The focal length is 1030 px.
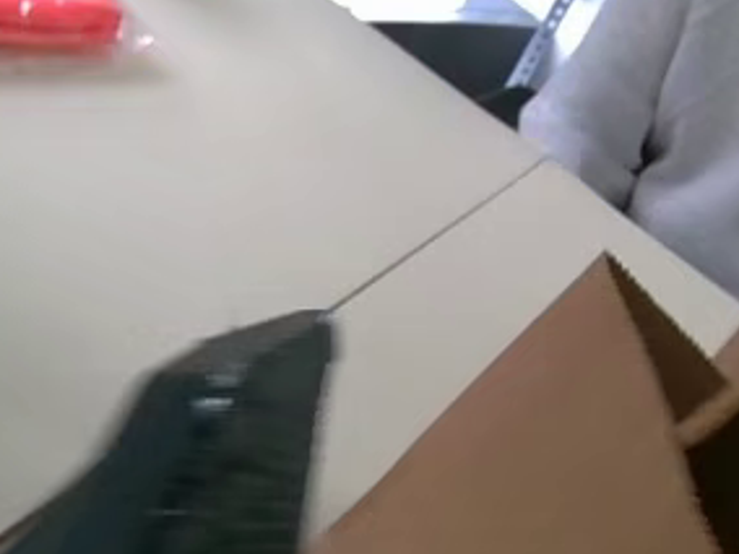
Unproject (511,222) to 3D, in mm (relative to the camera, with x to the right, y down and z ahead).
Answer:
(85, -33, 606)

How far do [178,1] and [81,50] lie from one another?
0.11m

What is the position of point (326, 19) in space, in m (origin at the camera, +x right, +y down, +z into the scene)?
(-0.027, -0.172, 0.695)

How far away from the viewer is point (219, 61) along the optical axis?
0.58m

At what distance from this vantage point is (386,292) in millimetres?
484

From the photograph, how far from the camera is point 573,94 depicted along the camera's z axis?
833 mm

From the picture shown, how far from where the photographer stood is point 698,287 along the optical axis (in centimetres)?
68.7

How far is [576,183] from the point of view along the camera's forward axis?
705 mm

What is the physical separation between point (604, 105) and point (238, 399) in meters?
0.79

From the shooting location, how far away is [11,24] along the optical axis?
1.576ft

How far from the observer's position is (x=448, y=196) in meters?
0.59

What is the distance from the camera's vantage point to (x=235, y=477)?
0.08 metres

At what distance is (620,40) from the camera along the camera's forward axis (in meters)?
0.80

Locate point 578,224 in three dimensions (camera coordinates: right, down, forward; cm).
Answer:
(13.6, -3.4, 65.7)
